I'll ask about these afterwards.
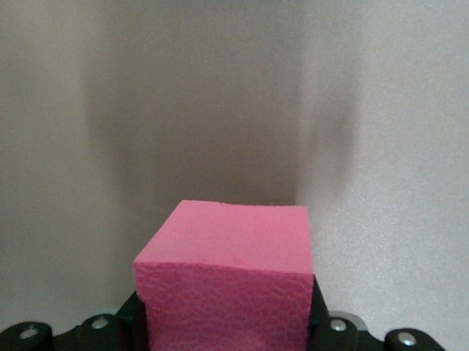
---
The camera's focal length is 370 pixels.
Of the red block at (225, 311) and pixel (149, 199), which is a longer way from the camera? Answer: pixel (149, 199)
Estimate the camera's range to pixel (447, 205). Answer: 182mm
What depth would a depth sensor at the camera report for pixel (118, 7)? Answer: 197mm
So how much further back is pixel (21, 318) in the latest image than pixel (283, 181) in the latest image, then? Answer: 62mm
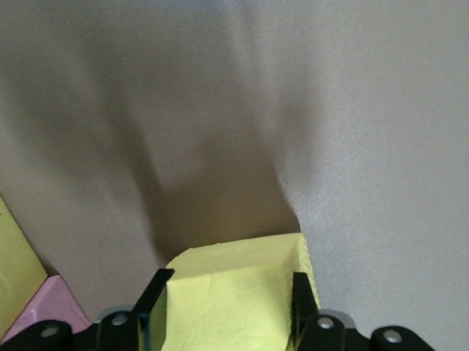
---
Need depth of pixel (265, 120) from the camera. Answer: 169mm
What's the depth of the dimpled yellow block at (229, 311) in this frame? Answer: 133mm
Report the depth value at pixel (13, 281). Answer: 182mm
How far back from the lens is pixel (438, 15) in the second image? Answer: 149mm
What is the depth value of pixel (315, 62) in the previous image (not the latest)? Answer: 181mm
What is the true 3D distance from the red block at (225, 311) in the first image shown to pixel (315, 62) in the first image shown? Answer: 126mm
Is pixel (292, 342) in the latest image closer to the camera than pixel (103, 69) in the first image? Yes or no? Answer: yes
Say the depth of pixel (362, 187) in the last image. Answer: 181mm
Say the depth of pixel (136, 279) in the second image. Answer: 205mm
